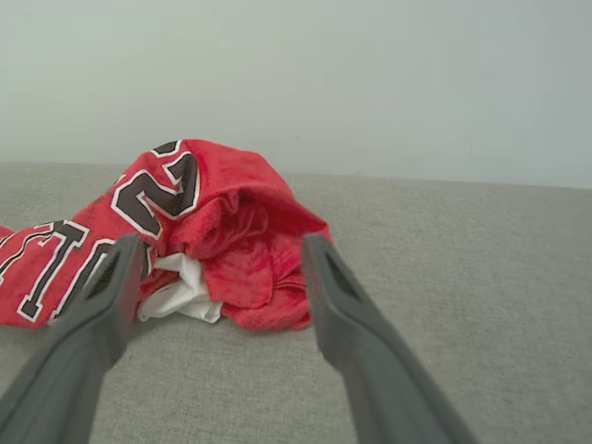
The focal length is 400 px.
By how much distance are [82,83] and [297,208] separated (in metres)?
0.51

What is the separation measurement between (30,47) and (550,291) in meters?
0.72

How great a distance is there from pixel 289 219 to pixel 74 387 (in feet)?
0.74

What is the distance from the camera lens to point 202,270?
0.25 meters

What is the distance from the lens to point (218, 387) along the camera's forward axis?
0.22 metres

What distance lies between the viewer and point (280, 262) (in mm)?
280

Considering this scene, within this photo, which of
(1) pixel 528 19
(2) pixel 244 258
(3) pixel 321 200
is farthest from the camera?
(1) pixel 528 19

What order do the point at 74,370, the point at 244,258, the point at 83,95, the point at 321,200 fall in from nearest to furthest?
1. the point at 74,370
2. the point at 244,258
3. the point at 321,200
4. the point at 83,95

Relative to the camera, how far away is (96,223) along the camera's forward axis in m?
0.21

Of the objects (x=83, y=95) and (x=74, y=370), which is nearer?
(x=74, y=370)

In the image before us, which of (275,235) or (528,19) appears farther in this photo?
(528,19)

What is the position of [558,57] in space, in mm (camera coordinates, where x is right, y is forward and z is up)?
(315, 538, 199)

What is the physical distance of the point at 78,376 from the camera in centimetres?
6.2

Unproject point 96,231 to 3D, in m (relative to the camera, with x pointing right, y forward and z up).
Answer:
(-0.110, 0.205, -0.005)

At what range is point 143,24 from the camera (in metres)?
0.54

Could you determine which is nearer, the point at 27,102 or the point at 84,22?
the point at 84,22

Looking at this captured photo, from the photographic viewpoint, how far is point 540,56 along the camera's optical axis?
53.9cm

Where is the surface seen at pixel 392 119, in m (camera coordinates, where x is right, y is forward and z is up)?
(0.131, 0.594, 0.144)

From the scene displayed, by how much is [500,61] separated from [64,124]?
0.66m

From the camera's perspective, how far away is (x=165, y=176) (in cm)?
24.4

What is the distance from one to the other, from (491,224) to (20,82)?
0.70 meters

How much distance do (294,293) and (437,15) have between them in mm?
426

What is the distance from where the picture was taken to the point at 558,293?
30.9 centimetres
